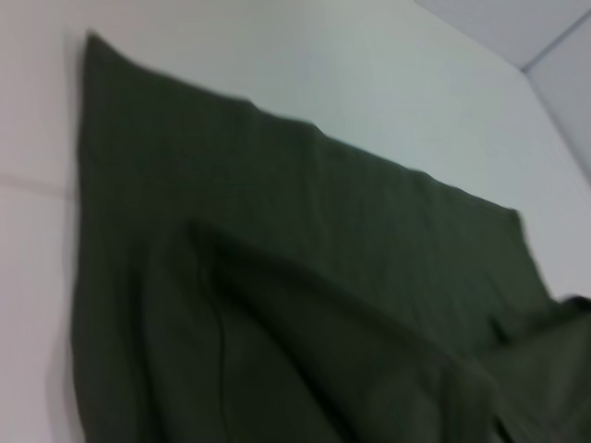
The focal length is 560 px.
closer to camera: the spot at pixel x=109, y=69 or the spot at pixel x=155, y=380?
the spot at pixel x=155, y=380
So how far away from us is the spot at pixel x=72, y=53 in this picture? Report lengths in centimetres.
38.0 centimetres
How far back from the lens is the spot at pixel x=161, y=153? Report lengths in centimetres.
36.9 centimetres
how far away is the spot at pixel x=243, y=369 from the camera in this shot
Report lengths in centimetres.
31.0 centimetres
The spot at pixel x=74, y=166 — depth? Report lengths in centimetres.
32.6 centimetres
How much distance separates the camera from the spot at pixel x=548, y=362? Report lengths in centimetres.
52.4 centimetres
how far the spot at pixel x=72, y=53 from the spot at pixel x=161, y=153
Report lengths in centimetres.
9.2 centimetres
